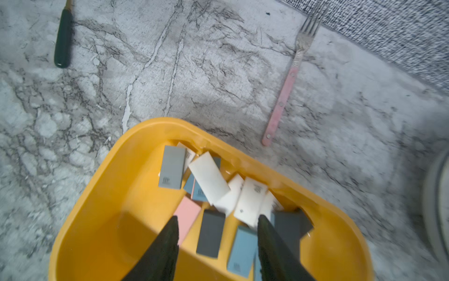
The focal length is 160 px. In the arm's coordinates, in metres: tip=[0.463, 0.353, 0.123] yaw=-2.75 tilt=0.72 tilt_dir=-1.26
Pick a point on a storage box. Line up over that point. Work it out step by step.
Storage box: pixel (92, 231)
Spot straight below the gripper: (214, 204)
Offset right in the image ≈ -0.116 m
Offset up in the image ≈ -0.020 m
Image right, in the arm's axes = (cos(yaw), sin(yaw)) = (cos(-2.75), sin(-2.75)) = (-0.924, -0.382)
Image up, in the arm's axes = (-sin(yaw), cos(yaw)) = (0.382, -0.924)
Move = offset right * image right + offset up * image up = -0.116 * (-0.924, -0.382) + (-0.020) * (0.382, -0.924) = (0.100, 0.063) m
Target = tip + move = (0.463, 0.353) + (0.100, 0.063) = (0.563, 0.416) m
Distance to move = sqrt(0.100^2 + 0.063^2) = 0.118 m
Lined up already (within 0.02 m)? 0.118 >= 0.02, so no
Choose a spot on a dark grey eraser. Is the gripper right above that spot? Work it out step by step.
Dark grey eraser: pixel (210, 234)
Spot straight below the gripper: (214, 204)
Offset right in the image ≈ -0.003 m
Offset up in the image ≈ -0.028 m
Image right, in the arm's axes = (cos(yaw), sin(yaw)) = (cos(-2.75), sin(-2.75)) = (-0.924, -0.382)
Image up, in the arm's axes = (-sin(yaw), cos(yaw)) = (0.382, -0.924)
Move = offset right * image right + offset up * image up = -0.003 * (-0.924, -0.382) + (-0.028) * (0.382, -0.924) = (-0.008, 0.027) m
Target = tip + move = (0.463, 0.353) + (-0.008, 0.027) = (0.455, 0.380) m
Distance to move = sqrt((-0.008)^2 + 0.027^2) = 0.028 m
Lined up (within 0.02 m)? 0.028 >= 0.02, so no
